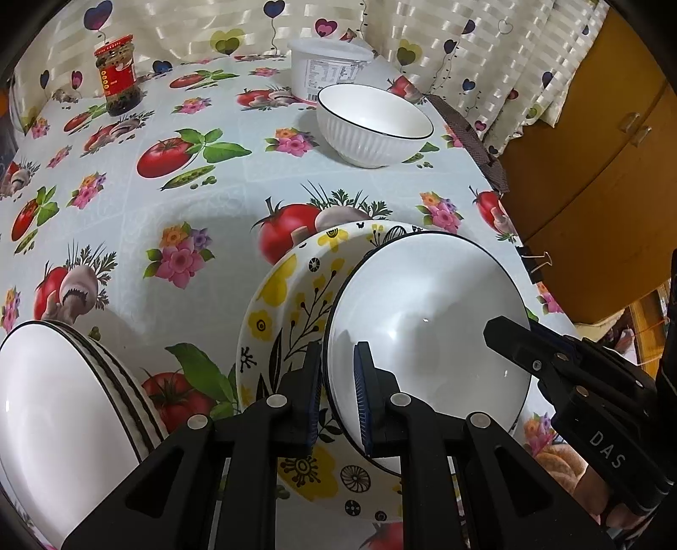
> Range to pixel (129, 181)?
Maybe 0.187 m.
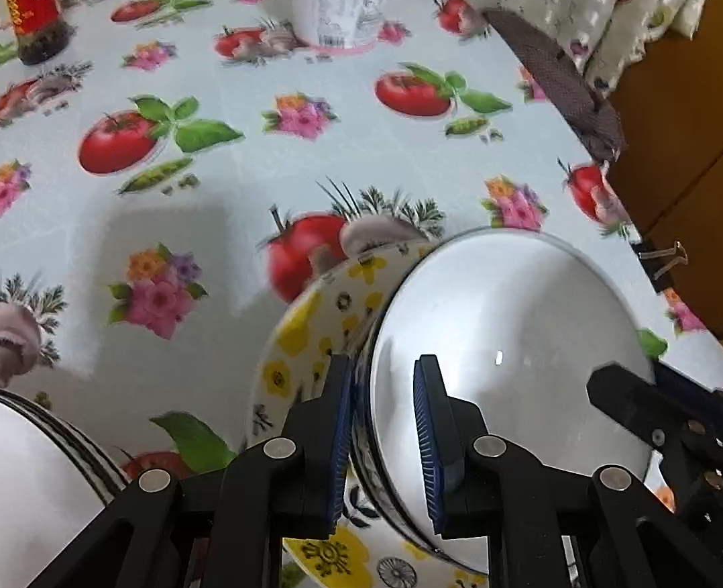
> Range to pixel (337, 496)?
Maybe 0.076 m.
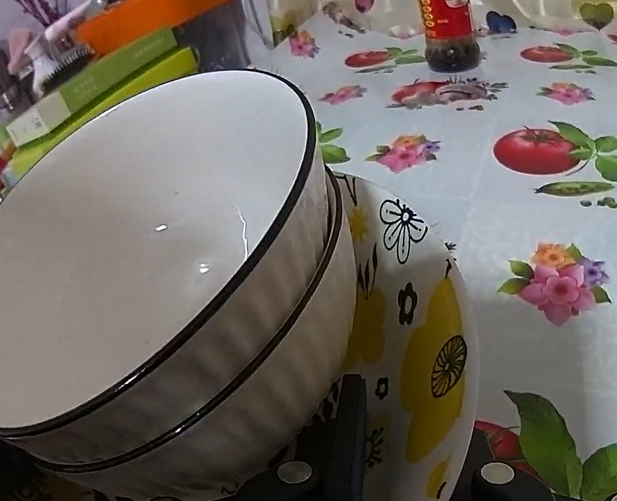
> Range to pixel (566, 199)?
Maybe 0.236 m.
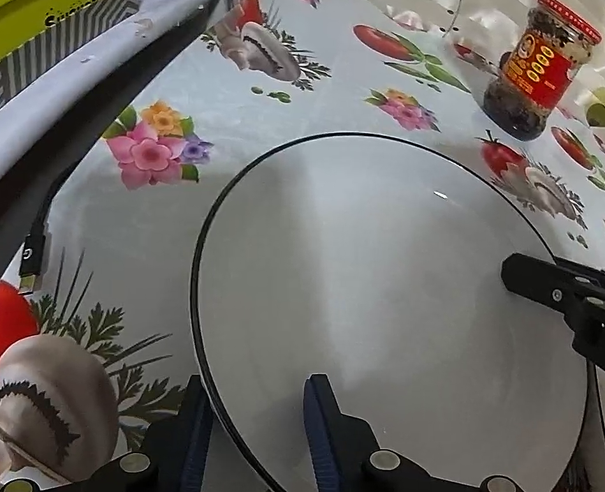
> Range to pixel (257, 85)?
Maybe 0.236 m.
